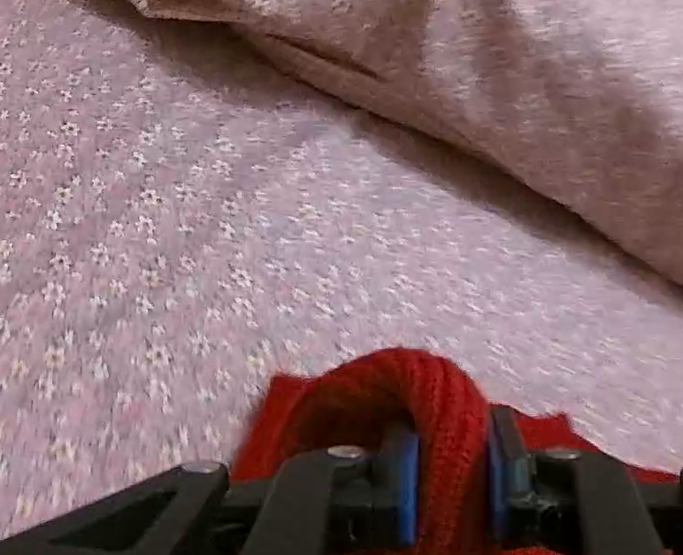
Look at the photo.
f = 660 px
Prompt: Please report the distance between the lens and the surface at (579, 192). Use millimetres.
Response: I'd say 456 mm.

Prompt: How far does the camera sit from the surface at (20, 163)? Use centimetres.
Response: Roughly 35.1 cm from the viewpoint.

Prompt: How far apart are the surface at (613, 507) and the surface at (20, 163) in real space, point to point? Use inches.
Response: It's about 14.4 in.

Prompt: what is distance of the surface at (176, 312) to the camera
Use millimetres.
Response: Looks like 337 mm.

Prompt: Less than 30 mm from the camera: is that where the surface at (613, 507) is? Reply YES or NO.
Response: NO

